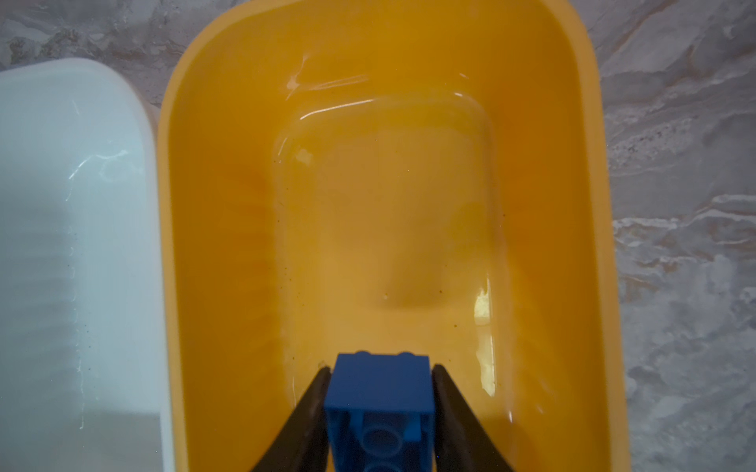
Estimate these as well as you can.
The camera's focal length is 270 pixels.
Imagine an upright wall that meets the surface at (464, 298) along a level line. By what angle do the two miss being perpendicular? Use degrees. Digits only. 0
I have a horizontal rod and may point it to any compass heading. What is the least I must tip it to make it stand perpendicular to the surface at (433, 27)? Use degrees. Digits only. 5
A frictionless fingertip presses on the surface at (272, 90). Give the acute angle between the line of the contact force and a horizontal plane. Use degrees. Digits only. 1
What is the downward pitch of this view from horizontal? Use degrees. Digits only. 79
